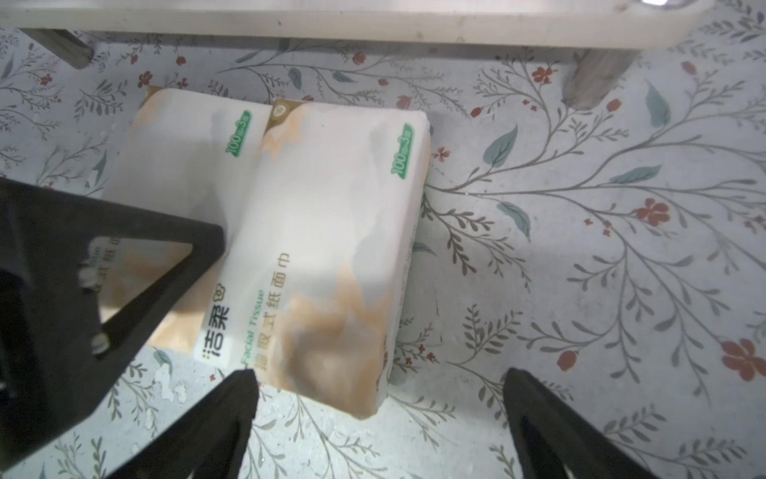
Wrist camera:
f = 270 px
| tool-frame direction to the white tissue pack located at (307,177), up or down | up |
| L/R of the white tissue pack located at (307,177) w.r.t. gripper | left |
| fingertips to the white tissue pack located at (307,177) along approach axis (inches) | 2.6 |
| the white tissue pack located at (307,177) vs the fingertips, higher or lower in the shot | higher |
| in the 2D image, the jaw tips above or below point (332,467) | above |
